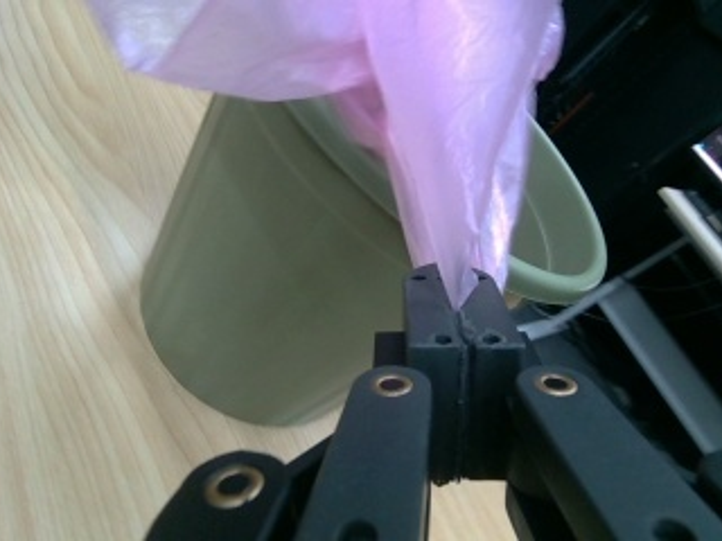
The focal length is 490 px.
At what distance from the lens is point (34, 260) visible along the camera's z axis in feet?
0.921

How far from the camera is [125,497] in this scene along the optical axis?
23.9 cm

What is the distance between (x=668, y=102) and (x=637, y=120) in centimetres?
10.7

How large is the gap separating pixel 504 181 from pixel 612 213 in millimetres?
1738

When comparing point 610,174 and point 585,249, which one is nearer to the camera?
point 585,249

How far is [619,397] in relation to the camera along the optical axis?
1.984 meters

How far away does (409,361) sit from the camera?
8.0 cm

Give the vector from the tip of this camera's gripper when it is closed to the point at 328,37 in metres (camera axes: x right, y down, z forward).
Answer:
(-0.027, -0.067, 0.013)

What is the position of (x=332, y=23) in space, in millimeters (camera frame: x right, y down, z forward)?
(-7, -61, 122)

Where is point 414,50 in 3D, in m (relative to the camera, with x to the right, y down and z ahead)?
(0.012, -0.048, 0.106)

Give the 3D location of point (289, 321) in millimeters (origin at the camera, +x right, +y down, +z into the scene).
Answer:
(-30, 22, 218)

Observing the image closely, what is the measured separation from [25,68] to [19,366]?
22.5 cm

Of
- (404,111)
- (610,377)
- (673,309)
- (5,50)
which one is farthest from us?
(610,377)

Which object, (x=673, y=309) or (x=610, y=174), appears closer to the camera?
(x=610, y=174)

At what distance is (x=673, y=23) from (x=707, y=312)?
3.480 feet

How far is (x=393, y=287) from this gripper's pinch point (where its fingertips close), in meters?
0.078

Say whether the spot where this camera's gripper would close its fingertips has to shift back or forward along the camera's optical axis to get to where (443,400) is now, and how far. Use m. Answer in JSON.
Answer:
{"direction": "back", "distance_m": 0.031}

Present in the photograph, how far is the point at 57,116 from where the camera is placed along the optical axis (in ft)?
1.140

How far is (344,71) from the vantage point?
12.9 cm

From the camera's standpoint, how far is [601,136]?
1719 millimetres

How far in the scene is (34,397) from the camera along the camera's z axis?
0.242m

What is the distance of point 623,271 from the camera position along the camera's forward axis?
5.841ft

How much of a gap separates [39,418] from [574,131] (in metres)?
1.977

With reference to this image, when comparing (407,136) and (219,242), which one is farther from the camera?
(219,242)

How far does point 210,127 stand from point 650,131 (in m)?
1.729

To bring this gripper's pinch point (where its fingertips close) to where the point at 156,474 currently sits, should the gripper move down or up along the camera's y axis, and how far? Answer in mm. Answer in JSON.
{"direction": "down", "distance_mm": 93}

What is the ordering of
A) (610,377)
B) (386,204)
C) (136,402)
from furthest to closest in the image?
(610,377)
(136,402)
(386,204)
